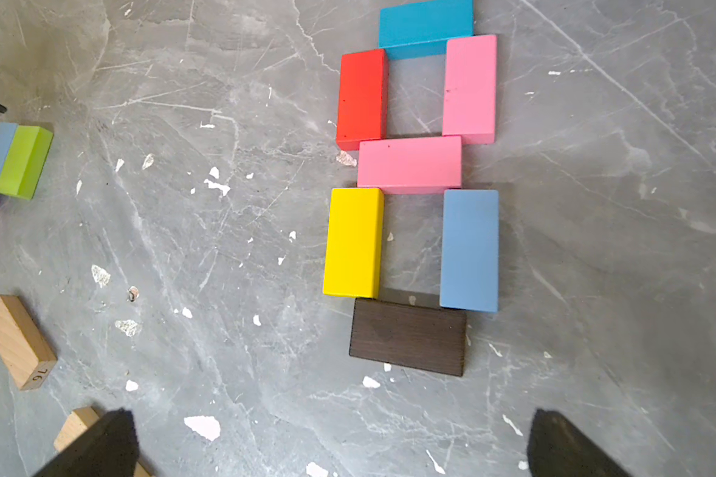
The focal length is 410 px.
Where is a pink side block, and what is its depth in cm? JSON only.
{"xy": [470, 56], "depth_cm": 24.4}
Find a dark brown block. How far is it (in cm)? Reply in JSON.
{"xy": [402, 335], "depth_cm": 21.6}
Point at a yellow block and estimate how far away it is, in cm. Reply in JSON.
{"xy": [357, 203], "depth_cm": 24.3}
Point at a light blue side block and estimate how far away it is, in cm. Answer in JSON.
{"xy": [470, 206], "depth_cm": 22.1}
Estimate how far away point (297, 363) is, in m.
0.245
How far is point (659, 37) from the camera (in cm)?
22.7
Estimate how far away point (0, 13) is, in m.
0.454
